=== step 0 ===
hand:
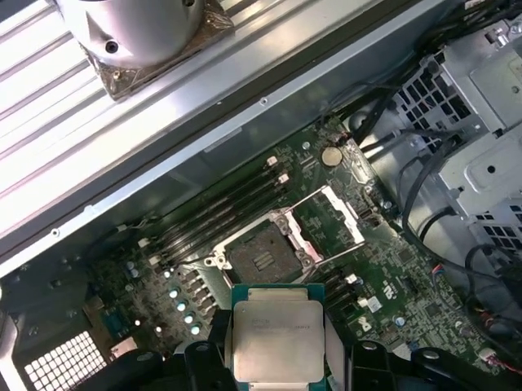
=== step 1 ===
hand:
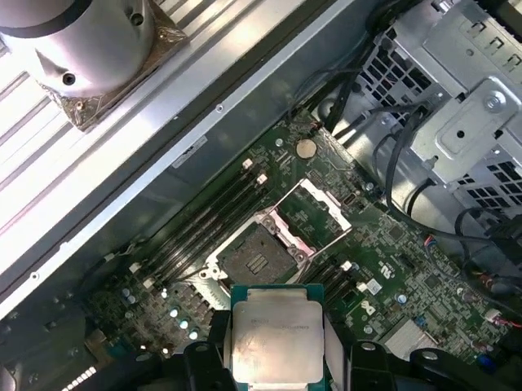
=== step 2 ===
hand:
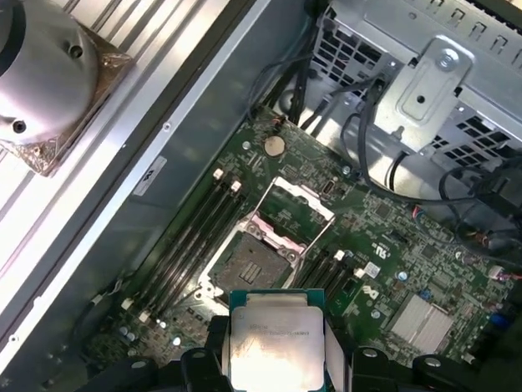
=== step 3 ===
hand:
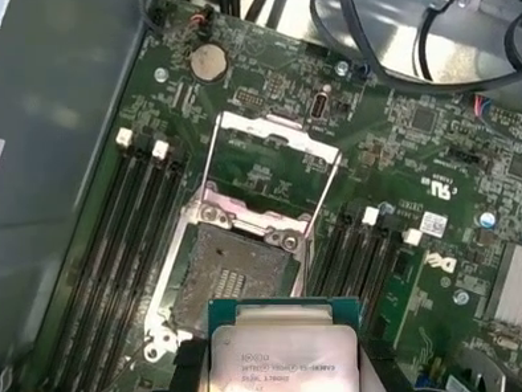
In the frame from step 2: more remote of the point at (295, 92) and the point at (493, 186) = the point at (295, 92)
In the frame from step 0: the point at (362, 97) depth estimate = 0.35 m
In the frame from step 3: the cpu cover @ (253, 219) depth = 0.28 m
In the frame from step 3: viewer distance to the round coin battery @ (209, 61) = 0.28 m
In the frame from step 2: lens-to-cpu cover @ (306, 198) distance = 0.32 m
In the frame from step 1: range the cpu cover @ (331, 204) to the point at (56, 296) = 0.25 m
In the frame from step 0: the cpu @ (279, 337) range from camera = 0.15 m
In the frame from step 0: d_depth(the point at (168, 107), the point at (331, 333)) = 0.22 m
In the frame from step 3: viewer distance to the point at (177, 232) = 0.29 m
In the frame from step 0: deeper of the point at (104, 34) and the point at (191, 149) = the point at (104, 34)
